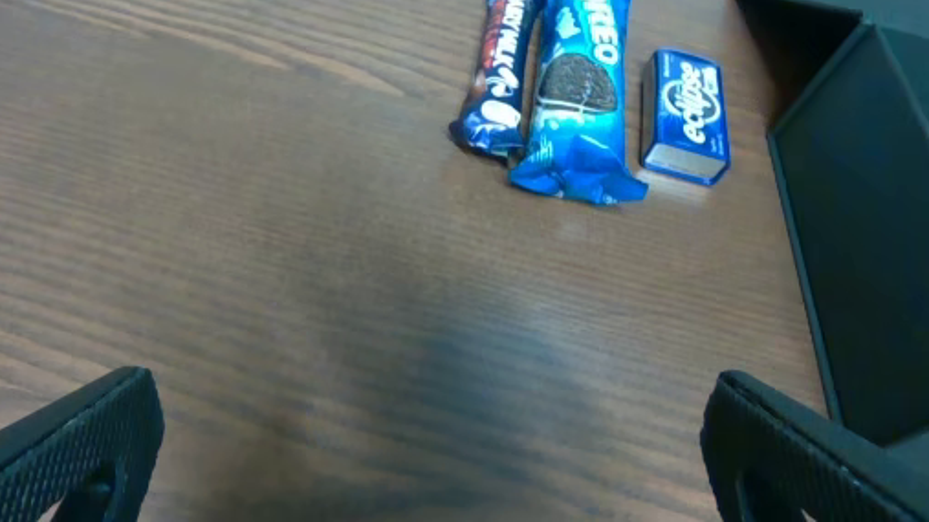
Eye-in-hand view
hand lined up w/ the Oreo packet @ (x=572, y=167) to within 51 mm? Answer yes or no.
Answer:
no
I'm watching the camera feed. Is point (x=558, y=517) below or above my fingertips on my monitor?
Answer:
below
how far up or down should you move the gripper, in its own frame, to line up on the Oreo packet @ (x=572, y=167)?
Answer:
33 mm down
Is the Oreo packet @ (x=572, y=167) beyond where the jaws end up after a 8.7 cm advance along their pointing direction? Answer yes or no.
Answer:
yes
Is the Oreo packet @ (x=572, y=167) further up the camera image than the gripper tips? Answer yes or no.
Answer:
yes
